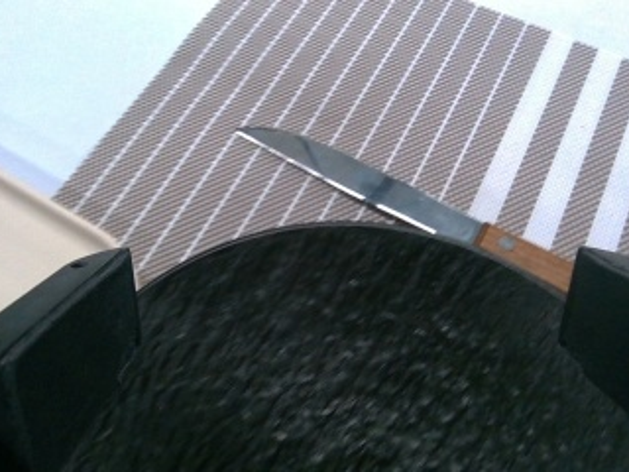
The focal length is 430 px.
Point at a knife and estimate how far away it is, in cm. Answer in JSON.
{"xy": [339, 170], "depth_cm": 17.7}
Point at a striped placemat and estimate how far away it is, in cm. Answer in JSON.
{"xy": [565, 142], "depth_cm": 18.2}
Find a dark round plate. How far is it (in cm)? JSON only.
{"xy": [350, 349], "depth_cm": 13.9}
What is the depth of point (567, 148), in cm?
18.1
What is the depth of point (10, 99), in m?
0.19
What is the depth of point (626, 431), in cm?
12.4
